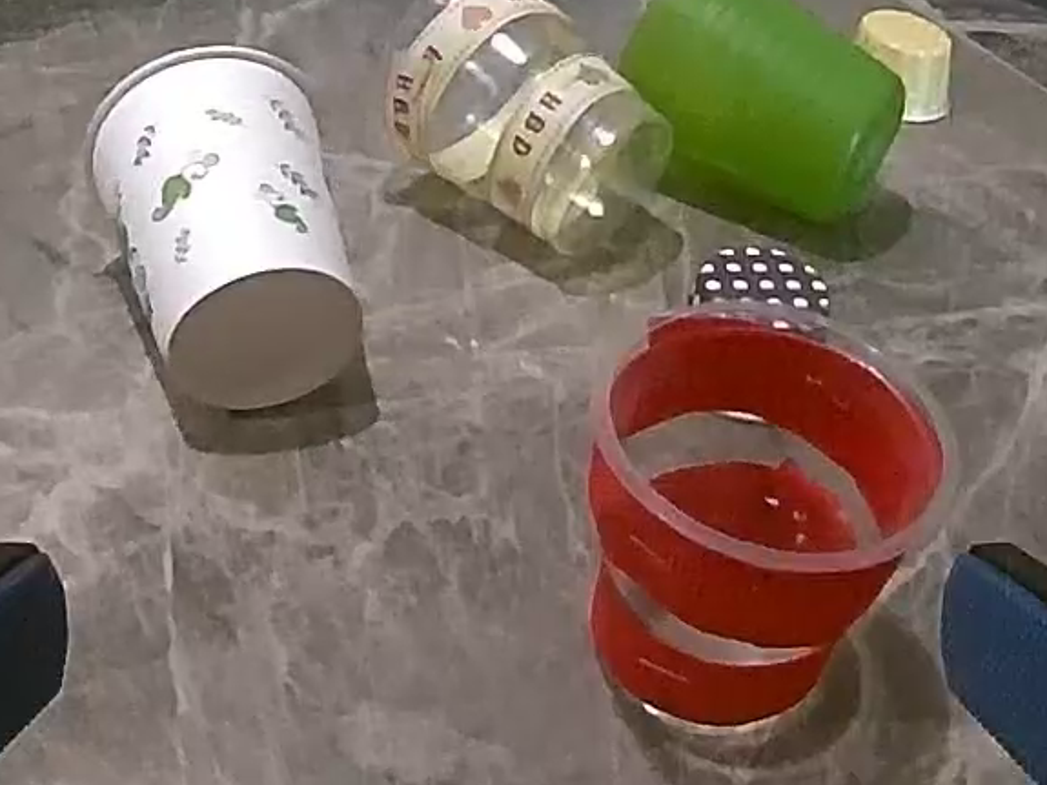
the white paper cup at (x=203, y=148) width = 2.2 inches.
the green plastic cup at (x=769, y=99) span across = 2.4 inches.
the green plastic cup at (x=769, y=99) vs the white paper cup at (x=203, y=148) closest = The white paper cup.
